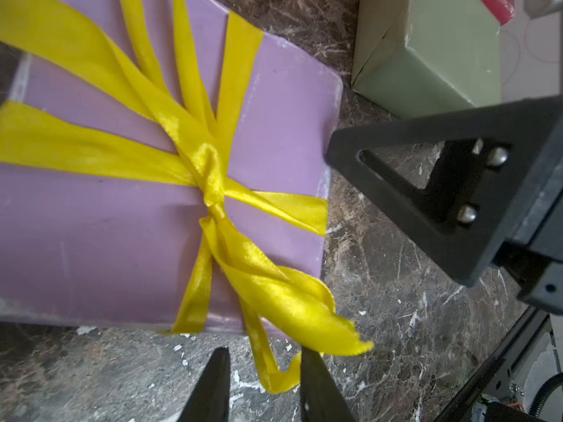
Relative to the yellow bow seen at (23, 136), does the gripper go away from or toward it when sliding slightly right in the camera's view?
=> Away from.
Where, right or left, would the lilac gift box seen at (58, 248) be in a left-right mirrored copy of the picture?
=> Right.
